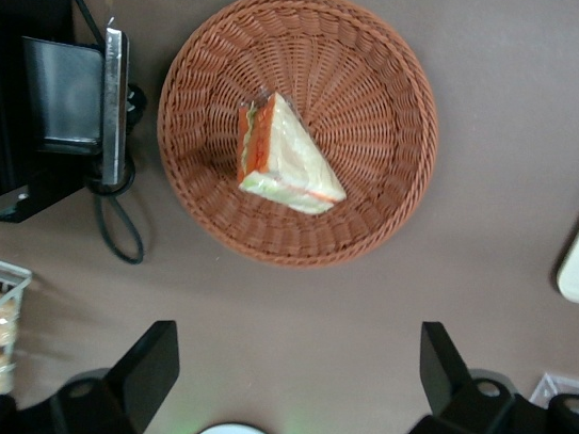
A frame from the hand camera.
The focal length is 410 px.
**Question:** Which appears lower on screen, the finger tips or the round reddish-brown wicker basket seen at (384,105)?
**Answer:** the finger tips

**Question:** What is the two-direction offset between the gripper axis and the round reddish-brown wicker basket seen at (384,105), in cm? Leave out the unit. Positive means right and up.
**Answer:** (7.0, 10.1)

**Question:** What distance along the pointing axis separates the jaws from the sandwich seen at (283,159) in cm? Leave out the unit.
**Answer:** 23.0

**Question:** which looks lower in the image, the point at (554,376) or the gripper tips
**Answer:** the point at (554,376)

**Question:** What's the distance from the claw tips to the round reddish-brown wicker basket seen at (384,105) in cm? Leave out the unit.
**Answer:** 33.7

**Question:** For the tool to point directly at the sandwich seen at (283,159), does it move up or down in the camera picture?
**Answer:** up

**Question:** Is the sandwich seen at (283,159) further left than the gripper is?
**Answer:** yep

